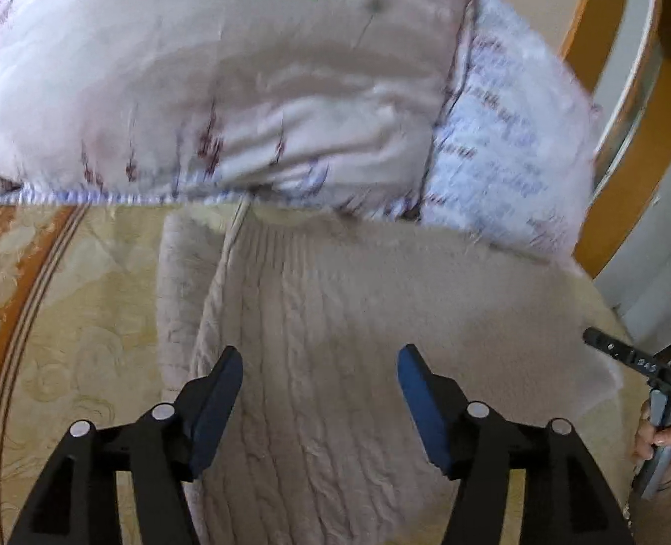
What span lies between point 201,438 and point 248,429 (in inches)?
2.70

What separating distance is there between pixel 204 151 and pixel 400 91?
19.5cm

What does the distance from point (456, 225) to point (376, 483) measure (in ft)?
0.942

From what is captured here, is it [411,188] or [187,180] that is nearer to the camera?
[187,180]

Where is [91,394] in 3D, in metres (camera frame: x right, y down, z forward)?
(-0.124, 0.062, 0.110)

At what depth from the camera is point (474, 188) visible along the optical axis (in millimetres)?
319

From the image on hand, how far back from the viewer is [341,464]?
0.437ft

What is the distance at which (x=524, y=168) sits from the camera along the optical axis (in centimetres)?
32.4

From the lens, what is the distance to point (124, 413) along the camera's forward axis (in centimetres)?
11.2

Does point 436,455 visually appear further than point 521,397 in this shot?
No

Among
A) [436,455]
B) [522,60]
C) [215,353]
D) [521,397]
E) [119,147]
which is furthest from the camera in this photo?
[522,60]

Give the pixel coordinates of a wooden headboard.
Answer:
[631, 76]

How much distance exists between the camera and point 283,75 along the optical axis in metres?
0.198

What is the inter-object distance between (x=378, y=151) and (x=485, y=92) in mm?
180

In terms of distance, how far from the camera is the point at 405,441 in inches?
6.07

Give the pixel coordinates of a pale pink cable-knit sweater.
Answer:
(323,350)

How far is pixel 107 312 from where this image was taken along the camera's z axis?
14.7 cm

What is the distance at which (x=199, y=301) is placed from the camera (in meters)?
0.168

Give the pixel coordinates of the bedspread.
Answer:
[49, 330]

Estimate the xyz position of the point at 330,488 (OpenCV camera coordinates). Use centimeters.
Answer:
(-0.1, 10.5, 12.2)
